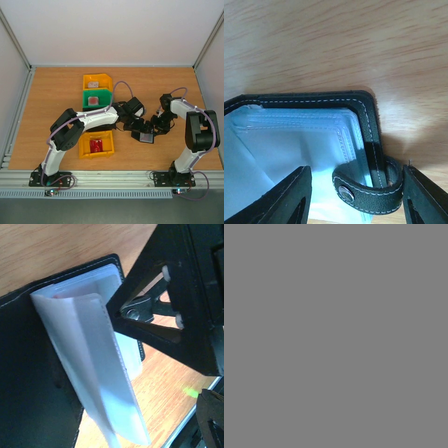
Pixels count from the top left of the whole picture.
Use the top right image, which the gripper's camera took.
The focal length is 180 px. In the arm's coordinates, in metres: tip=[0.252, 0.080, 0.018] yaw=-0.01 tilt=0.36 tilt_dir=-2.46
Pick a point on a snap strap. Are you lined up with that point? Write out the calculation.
Snap strap: at (367, 191)
Going straight down, the gripper lands at: (356, 175)
Error right in the image ≈ 0.008 m
Error up in the image ≈ 0.006 m (measured parallel to the ground, though from here the point appears below the landing spot)
Image right, in the arm's axes = (cos(yaw), sin(yaw)) = (cos(-0.01), sin(-0.01)) = (1.000, -0.010)
Image up, in the arm's axes = (-sin(yaw), cos(yaw)) = (0.010, 1.000)
Move = error right × image right + error up × image up = 0.008 × (1.000, -0.010) + 0.006 × (0.010, 1.000) = (0.008, 0.006) m
New position = tip + move = (0.252, 0.080) + (0.008, 0.006) = (0.260, 0.086) m
Length of the move = √(0.008² + 0.006²) = 0.010 m
Lined up (within 0.02 m)? 0.010 < 0.02, so yes
